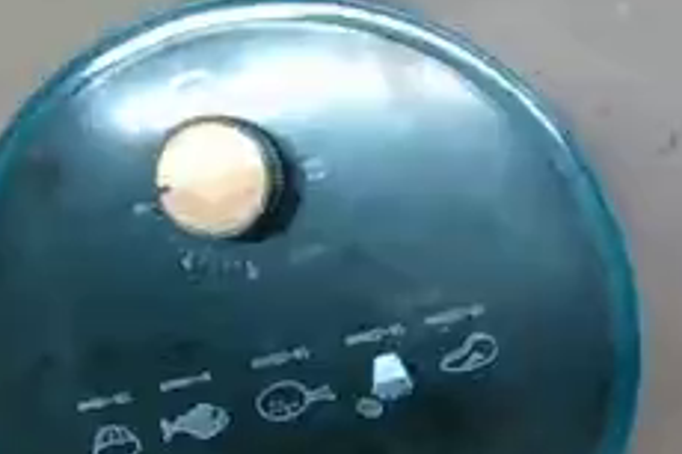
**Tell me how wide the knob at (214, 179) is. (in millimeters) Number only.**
33

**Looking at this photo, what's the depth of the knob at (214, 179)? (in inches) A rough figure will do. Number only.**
12

